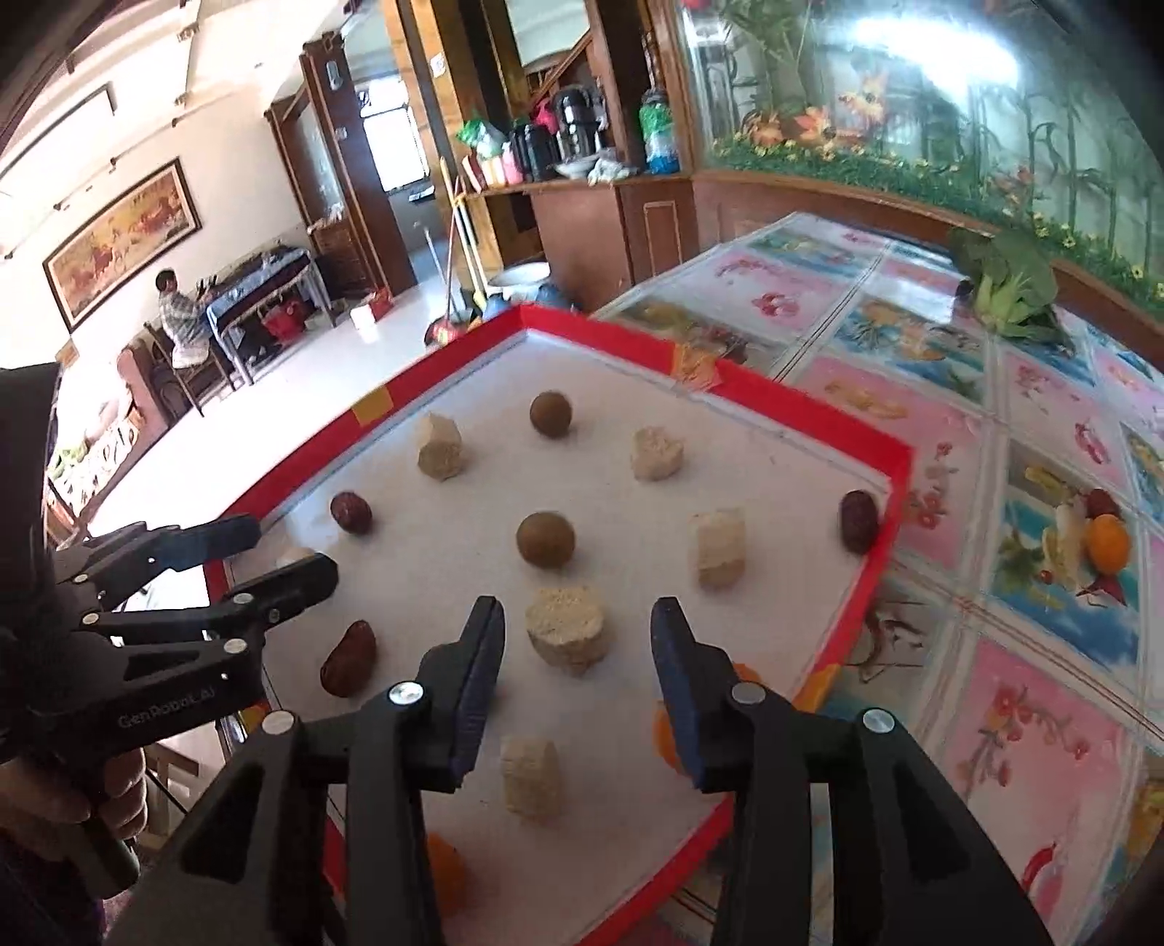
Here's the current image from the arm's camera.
1. Say how far the pale cut chunk seen at <567, 632> is from the small round orange fruit seen at <446, 865>. [millimeters] Digits only.
83
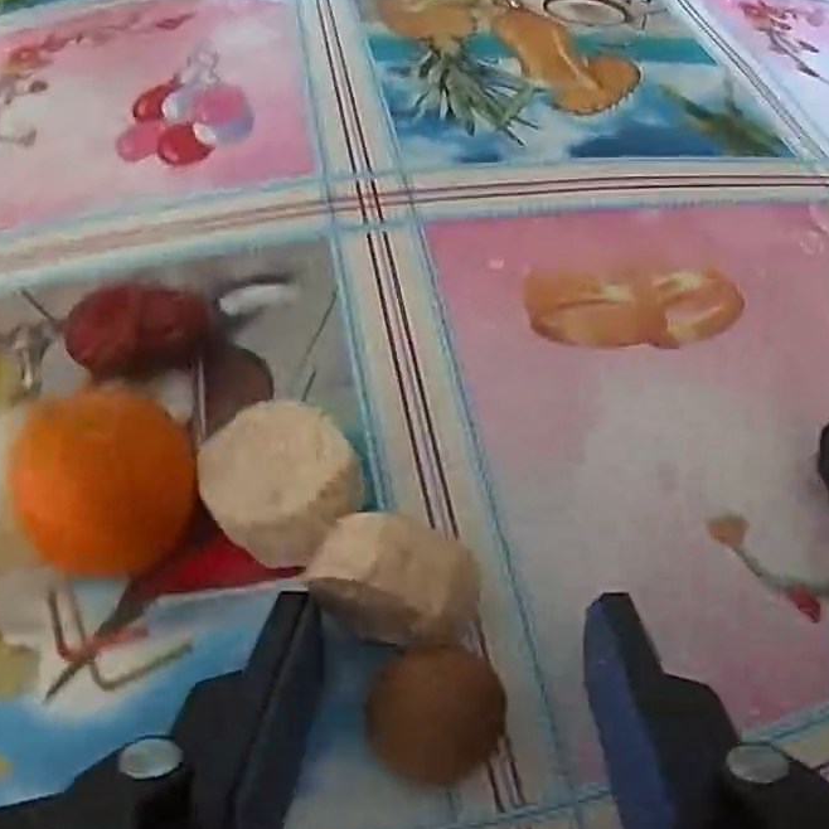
2. Say how far the orange seen at <103, 476> is from the round brown fruit seen at <440, 698>. [millimeters] Digits only.
61
